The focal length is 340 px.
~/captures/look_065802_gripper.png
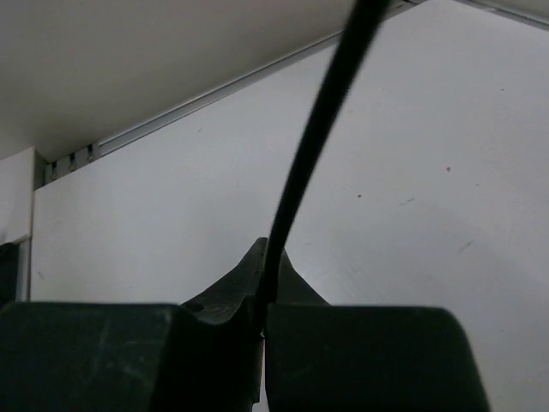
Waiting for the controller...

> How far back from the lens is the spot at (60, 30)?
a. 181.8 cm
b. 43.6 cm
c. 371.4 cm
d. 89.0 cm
b.
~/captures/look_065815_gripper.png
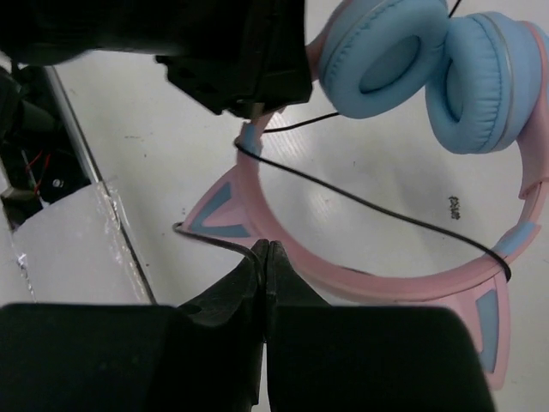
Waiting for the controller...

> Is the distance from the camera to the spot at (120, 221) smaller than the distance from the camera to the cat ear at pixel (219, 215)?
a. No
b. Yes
a.
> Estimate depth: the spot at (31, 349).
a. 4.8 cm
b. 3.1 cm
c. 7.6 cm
b.
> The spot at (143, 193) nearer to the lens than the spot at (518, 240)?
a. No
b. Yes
a.
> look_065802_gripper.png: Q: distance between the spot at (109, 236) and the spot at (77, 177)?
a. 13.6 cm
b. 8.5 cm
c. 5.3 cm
a.
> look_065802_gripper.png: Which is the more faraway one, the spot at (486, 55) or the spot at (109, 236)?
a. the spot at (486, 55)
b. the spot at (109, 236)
a.
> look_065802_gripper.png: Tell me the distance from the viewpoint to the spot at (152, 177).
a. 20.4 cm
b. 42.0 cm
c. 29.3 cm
b.
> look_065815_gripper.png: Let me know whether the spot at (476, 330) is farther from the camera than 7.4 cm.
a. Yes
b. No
a.
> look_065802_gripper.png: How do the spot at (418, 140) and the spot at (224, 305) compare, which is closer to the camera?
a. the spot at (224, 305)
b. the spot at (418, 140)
a.
